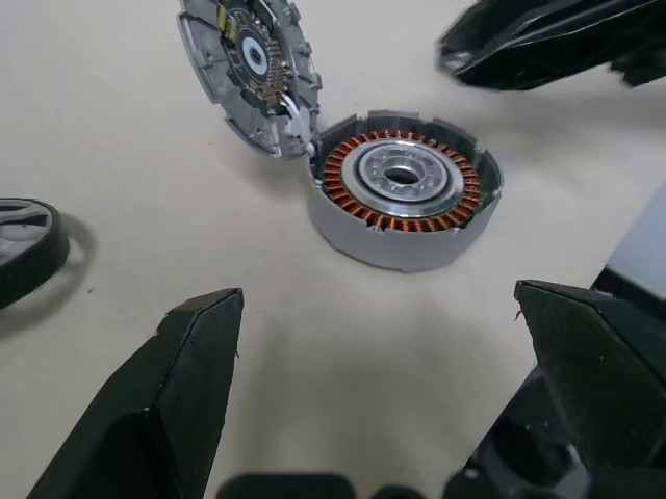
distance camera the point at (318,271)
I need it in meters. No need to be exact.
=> The depth is 0.18 m.
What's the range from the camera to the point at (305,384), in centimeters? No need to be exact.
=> I'd estimate 15 cm.
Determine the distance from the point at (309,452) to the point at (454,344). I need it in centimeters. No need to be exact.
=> Best guess: 7 cm.
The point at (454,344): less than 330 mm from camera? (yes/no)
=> Yes.
